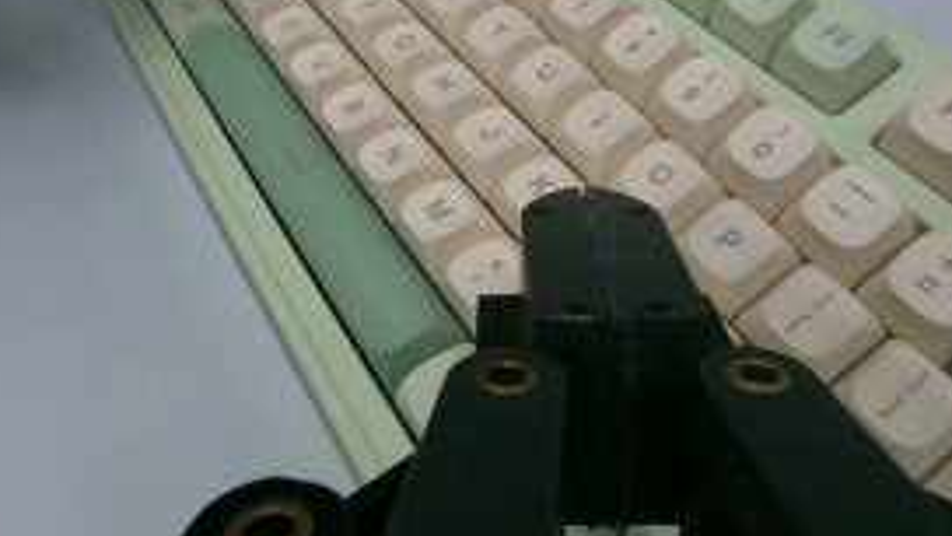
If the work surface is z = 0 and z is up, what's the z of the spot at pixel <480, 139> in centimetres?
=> 3.0 centimeters
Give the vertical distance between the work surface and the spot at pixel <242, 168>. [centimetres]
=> 2.3 centimeters
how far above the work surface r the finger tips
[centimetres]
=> 5.5 centimeters
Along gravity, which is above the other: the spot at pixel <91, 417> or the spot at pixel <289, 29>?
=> the spot at pixel <289, 29>
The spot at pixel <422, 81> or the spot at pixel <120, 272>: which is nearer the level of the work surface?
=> the spot at pixel <120, 272>
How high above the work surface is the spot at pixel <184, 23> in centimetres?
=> 2.8 centimeters
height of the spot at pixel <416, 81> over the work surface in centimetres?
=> 3.0 centimeters
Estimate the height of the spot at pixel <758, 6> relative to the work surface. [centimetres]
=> 3.7 centimeters
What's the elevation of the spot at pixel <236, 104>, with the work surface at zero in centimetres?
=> 2.8 centimeters
